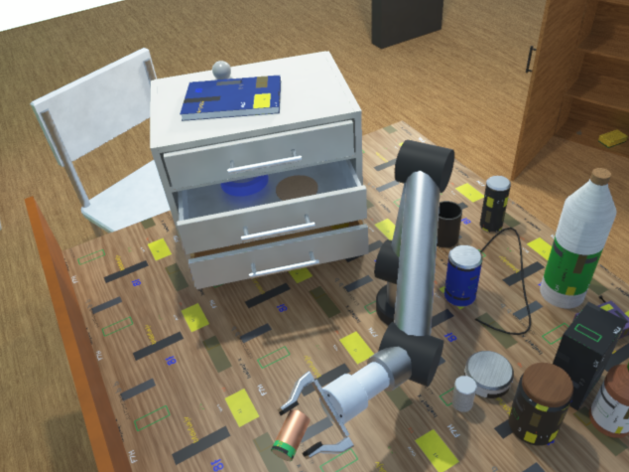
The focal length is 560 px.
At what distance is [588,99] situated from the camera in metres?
2.566

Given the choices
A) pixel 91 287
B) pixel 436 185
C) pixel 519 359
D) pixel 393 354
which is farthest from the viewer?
pixel 91 287

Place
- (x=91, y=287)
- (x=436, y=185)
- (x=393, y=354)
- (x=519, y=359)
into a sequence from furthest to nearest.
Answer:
1. (x=91, y=287)
2. (x=519, y=359)
3. (x=436, y=185)
4. (x=393, y=354)

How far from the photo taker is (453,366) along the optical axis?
1.076 meters

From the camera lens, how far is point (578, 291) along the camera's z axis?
112.1cm

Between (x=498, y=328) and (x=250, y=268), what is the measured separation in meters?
0.512

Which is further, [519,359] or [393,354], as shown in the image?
[519,359]

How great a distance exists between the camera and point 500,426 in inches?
38.56

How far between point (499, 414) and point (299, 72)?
781 mm

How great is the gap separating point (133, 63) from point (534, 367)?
152.2 cm

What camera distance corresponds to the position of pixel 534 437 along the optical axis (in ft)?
3.049

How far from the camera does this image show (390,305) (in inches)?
45.20

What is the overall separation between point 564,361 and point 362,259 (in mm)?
496

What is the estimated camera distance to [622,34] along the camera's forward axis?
8.107 ft

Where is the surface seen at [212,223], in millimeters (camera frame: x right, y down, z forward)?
(-187, -24, 1035)

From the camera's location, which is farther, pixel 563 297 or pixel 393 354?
pixel 563 297

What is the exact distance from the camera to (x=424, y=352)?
2.909 ft

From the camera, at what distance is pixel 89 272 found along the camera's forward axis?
1339mm

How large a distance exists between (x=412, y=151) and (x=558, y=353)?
424 millimetres

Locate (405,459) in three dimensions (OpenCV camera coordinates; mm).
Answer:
(153, 376, 950)

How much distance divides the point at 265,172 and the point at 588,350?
0.650m

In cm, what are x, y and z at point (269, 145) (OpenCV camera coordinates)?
(-8.5, -16.9, 105.5)

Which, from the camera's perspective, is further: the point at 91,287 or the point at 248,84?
the point at 91,287
